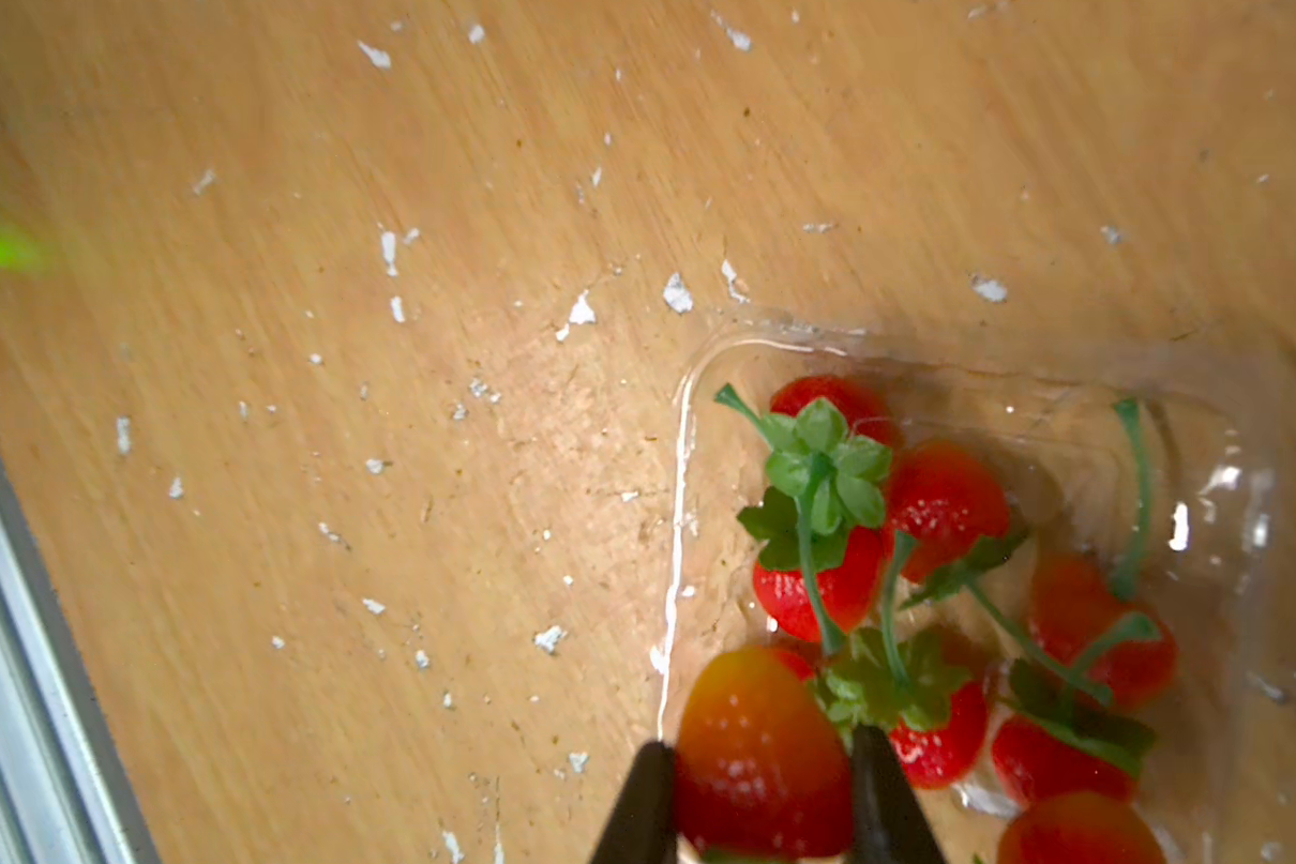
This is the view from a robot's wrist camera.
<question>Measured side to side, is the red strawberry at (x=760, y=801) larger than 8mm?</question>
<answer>yes</answer>
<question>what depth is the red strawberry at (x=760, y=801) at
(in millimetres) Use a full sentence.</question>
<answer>Looking through the camera, the red strawberry at (x=760, y=801) is about 81mm away.</answer>
